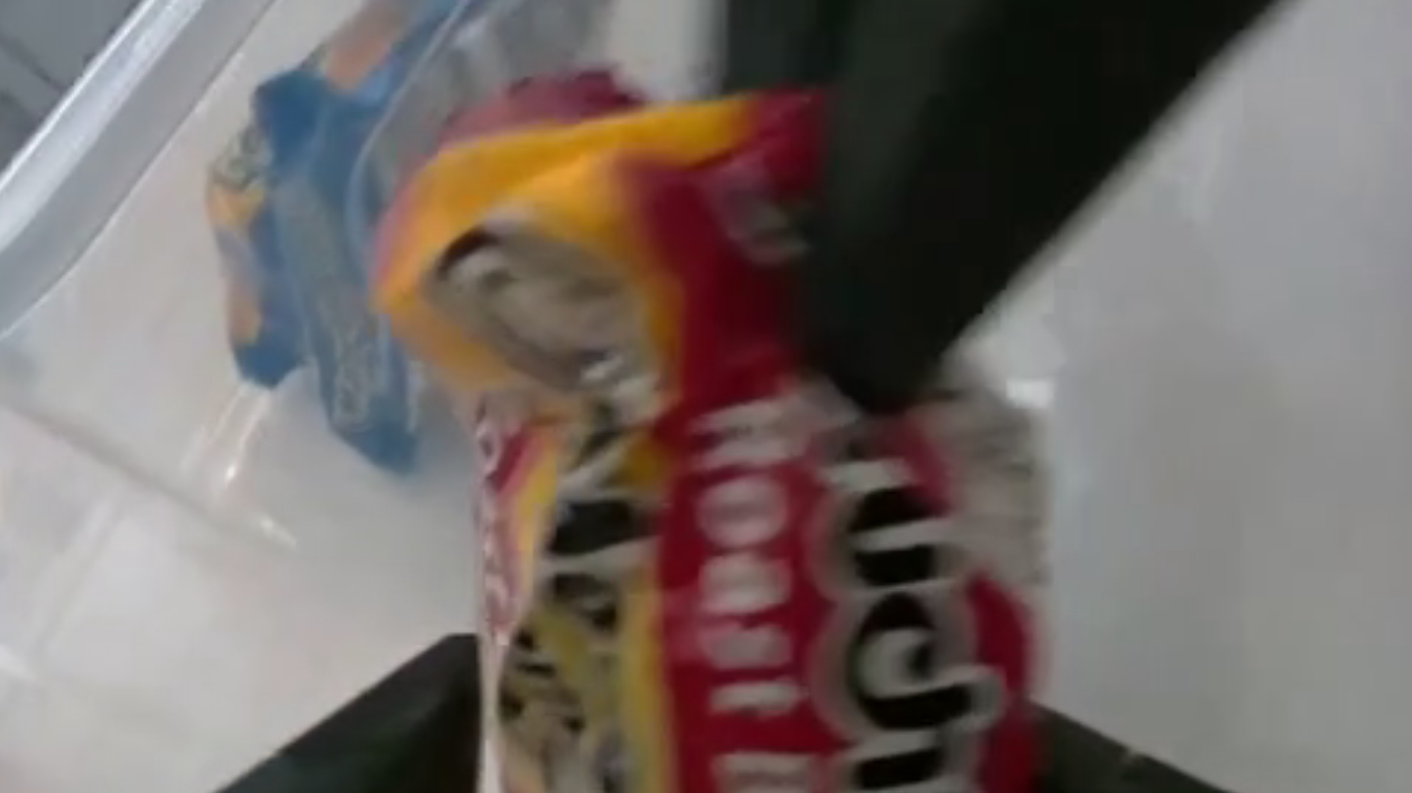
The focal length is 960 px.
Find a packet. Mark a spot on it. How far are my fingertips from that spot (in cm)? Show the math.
Where the fingertips would meet: pixel (676, 692), depth ≈ 11.0 cm
Packet: pixel (762, 548), depth ≈ 6.2 cm
Ahead = object depth − fingertip depth = 6.2 − 11.0 = -4.8 cm
Right of the fingertips ≈ 0.1 cm
Down from the fingertips ≈ -1.7 cm
Straight-line distance = √(ahead² + right² + down²) = √((-4.8)² + 0.1² + (-1.7)²) = 5.1 cm
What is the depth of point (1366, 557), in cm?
17.3
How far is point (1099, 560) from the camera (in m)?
0.190
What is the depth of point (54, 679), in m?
0.288
